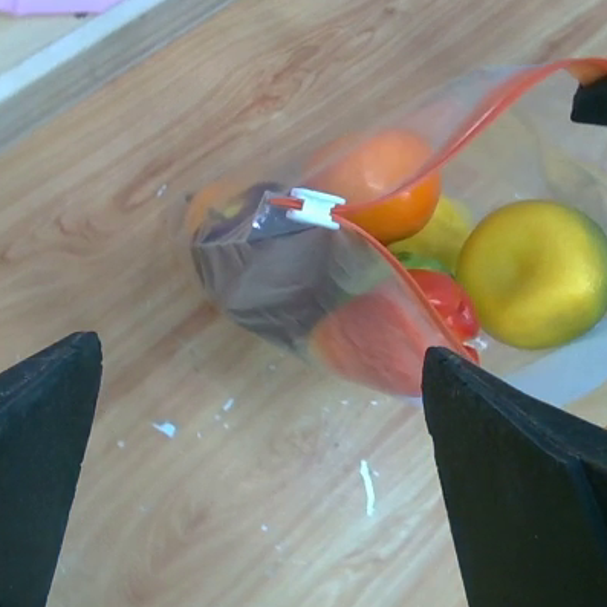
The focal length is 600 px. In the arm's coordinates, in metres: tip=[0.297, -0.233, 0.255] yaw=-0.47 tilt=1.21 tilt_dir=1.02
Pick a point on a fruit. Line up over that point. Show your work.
Fruit: at (535, 268)
Spot straight below the gripper: (182, 426)
Gap right in the picture: about 0.151 m
Gap up in the picture: about 0.067 m
Picture right, in the arm's axes = (cos(yaw), sin(yaw)) = (cos(-0.47), sin(-0.47)) = (0.892, -0.453)
Picture up, in the arm's axes = (-sin(yaw), cos(yaw)) = (0.453, 0.892)
Move = gap right * picture right + gap up * picture up = 0.151 * (0.892, -0.453) + 0.067 * (0.453, 0.892) = (0.165, -0.009) m
Target = tip + move = (0.297, -0.233) + (0.165, -0.009) = (0.462, -0.242) m
Distance to move = sqrt(0.165^2 + (-0.009)^2) = 0.165 m
Lined up before the move (within 0.02 m)? 0.165 >= 0.02, so no
